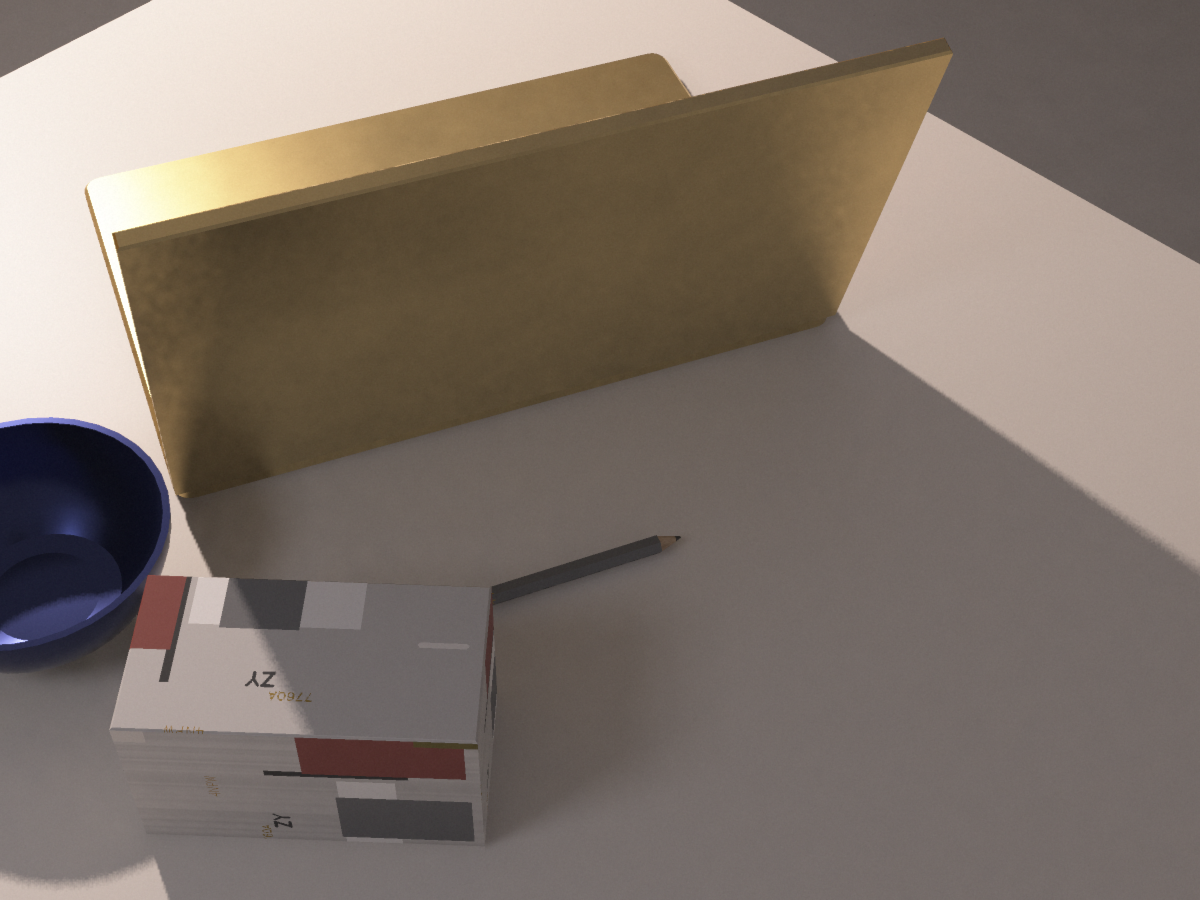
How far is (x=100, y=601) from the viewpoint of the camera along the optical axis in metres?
0.737

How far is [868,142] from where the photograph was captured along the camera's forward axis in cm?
71.3

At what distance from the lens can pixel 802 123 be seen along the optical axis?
682mm

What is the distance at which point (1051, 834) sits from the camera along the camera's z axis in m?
0.678

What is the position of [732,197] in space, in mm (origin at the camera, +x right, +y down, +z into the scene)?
(53, -101, 713)

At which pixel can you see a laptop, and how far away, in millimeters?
(492, 251), 684 millimeters

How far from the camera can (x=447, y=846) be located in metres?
0.671

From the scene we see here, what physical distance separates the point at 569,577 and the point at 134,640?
0.621 ft

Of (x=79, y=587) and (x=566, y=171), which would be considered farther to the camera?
(x=79, y=587)

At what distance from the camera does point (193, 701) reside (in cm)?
62.4

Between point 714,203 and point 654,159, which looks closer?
point 654,159

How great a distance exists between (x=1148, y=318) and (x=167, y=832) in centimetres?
51.4

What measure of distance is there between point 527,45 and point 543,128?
0.089 m

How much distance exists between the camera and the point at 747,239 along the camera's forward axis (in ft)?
2.459

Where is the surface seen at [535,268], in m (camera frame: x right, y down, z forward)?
(-0.026, -0.072, 0.707)

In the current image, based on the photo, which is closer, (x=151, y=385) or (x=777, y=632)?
(x=151, y=385)

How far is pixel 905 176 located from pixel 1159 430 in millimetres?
201

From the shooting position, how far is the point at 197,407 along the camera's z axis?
0.709 metres
